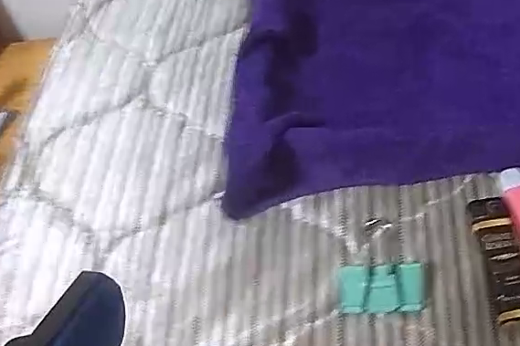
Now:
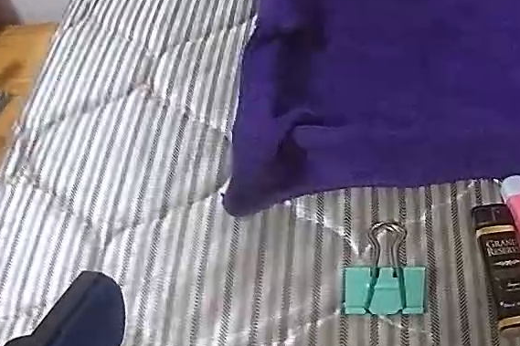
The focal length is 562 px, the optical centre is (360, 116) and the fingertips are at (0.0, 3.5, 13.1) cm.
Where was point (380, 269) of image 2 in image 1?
[377, 267]
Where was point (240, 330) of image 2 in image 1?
[240, 332]
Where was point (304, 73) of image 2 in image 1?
[296, 76]
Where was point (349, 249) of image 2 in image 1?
[346, 249]
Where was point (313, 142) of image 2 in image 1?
[305, 144]
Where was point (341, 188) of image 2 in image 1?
[337, 188]
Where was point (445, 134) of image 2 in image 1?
[438, 130]
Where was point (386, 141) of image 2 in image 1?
[378, 139]
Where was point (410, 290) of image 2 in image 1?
[408, 287]
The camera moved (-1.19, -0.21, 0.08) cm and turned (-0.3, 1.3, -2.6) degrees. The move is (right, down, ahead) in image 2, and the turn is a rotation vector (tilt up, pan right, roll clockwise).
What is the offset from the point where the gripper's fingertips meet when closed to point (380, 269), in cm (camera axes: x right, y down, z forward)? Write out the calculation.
Match in image 1: (377, 267)
Lens distortion: small
With the camera's turn undone = (377, 267) rotated by (0.3, -1.3, 2.6) degrees = (357, 264)
Parallax in x = 357 - 380 = -23 px
Pixels from centre = 357 - 360 = -3 px
Depth = (focal length × move right - pixels from centre × move ahead) / parallax = (562 × (-1.19) - (-3) × 0.08) / (-23) = (-668.78 - (-0.24)) / (-23) = -668.54 / (-23) = 29.1 cm
Right of the camera ≈ 1.1 cm
Down from the camera ≈ 8.1 cm
Offset = (right, down, depth) - fingertips = (1.1, 8.1, 29.1) - (0.0, 3.5, 13.1) = (1.1, 4.6, 16.0) cm
Would the fingertips close on that exact spot? no
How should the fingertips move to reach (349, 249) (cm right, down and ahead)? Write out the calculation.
Match in image 1: (346, 249)
Lens distortion: small
With the camera's turn undone = (346, 249) rotated by (0.3, -1.3, 2.6) degrees = (327, 245)
Parallax in x = 327 - 349 = -22 px
Pixels from centre = 327 - 360 = -33 px
Depth = (focal length × move right - pixels from centre × move ahead) / parallax = (562 × (-1.19) - (-33) × 0.08) / (-22) = (-668.78 - (-2.64)) / (-22) = -666.14 / (-22) = 30.3 cm
Right of the camera ≈ -0.6 cm
Down from the camera ≈ 7.4 cm
Offset = (right, down, depth) - fingertips = (-0.6, 7.4, 30.3) - (0.0, 3.5, 13.1) = (-0.6, 3.9, 17.2) cm
Would the fingertips close on that exact spot? no
